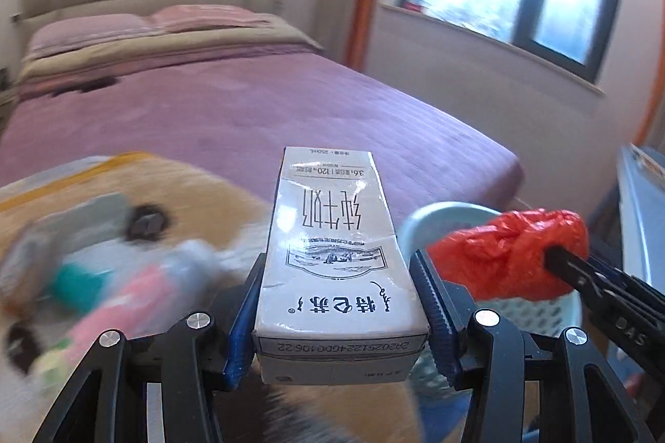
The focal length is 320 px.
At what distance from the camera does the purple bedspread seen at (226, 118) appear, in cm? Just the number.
90
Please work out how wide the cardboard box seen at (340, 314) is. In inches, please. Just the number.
2
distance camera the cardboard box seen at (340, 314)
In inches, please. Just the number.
3
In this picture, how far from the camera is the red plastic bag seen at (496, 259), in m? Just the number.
0.19
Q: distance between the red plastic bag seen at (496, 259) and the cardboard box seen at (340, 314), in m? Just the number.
0.14
